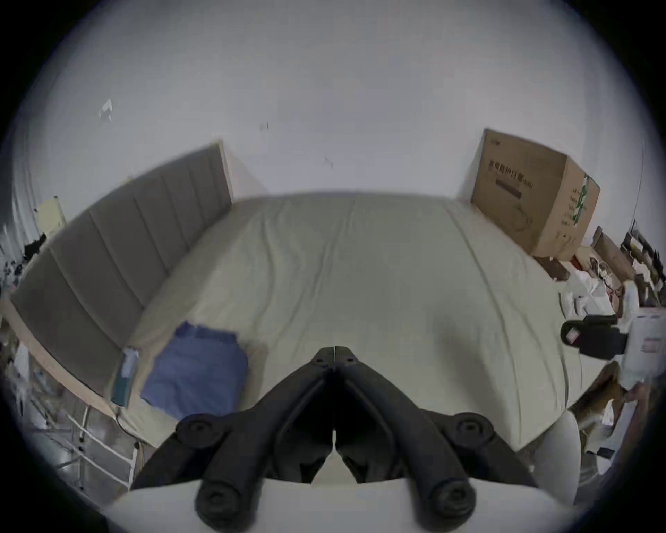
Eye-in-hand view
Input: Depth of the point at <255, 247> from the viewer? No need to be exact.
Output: 648 millimeters
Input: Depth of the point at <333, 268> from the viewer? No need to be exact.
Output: 549 millimeters
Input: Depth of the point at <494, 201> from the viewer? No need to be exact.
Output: 822 millimeters
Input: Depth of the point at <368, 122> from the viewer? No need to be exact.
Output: 816 millimeters
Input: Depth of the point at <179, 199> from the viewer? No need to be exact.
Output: 582 millimeters
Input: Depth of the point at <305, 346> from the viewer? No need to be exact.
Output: 370 millimeters
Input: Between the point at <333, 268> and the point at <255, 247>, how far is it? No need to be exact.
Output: 299 millimeters
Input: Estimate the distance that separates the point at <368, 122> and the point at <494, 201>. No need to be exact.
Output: 811 millimeters
